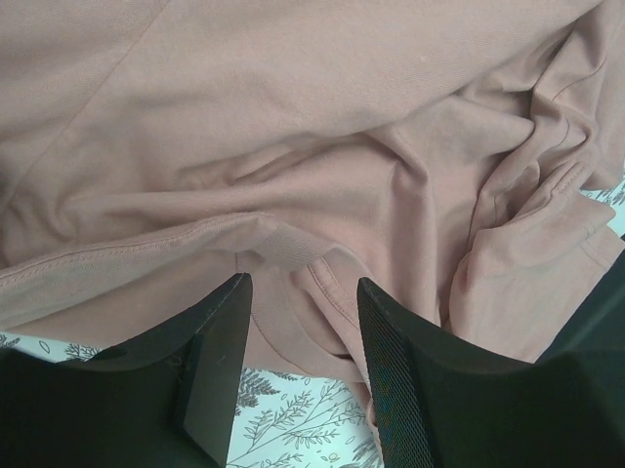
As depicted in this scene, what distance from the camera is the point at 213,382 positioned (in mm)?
93

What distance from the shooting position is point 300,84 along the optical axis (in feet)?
0.539

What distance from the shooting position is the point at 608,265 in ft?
1.003

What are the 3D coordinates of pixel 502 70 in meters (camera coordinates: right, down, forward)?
(0.113, -0.095, 0.216)

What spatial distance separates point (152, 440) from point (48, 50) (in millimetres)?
151

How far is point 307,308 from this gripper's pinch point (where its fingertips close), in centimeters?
7.3

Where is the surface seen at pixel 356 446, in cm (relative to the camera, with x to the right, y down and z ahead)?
(3.7, 14.9, 27.0)

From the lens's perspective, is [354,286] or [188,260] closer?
[188,260]

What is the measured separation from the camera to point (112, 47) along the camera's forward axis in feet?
0.494

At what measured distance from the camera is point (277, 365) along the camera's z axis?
0.222m

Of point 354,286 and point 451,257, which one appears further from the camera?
point 451,257

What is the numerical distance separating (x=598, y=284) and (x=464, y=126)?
207 mm

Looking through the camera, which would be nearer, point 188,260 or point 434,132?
point 188,260

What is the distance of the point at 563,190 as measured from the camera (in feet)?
0.721

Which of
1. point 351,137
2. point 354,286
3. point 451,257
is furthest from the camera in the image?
point 451,257

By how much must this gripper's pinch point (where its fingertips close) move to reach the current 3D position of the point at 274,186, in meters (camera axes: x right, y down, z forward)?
(-0.013, -0.042, 0.034)

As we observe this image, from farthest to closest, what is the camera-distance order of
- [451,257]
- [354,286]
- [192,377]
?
[451,257]
[354,286]
[192,377]

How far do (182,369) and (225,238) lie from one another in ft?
0.318

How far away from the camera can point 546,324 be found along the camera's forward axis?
29.8cm

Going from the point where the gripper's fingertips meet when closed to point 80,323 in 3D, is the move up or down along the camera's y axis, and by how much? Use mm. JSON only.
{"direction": "down", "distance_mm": 22}

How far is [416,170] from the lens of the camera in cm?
20.0

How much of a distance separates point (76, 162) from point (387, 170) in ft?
0.481

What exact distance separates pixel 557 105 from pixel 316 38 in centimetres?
14.5

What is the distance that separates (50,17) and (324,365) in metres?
0.212

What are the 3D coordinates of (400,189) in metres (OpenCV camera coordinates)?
(0.053, -0.027, 0.213)

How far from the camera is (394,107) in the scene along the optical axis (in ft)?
0.580

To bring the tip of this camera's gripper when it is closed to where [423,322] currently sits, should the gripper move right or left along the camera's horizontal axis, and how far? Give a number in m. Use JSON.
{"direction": "right", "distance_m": 0.031}
